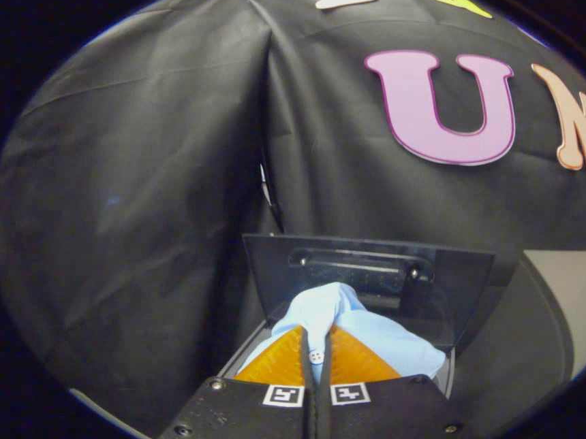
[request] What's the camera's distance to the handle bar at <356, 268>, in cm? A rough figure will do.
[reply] Looking through the camera, the handle bar at <356, 268> is about 26 cm away.
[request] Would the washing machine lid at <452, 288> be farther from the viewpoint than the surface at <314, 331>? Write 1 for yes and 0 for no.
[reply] 1
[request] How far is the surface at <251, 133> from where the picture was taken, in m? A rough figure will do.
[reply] The estimated depth of the surface at <251, 133> from the camera is 0.44 m.
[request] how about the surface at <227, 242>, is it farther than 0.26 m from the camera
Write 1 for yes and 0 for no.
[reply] 1
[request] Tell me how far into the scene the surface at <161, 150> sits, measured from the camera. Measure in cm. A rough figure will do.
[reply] Measured from the camera, the surface at <161, 150> is 30 cm away.
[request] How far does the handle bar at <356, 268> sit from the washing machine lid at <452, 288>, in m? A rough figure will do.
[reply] distance from the washing machine lid at <452, 288> to the handle bar at <356, 268> is roughly 0.13 m
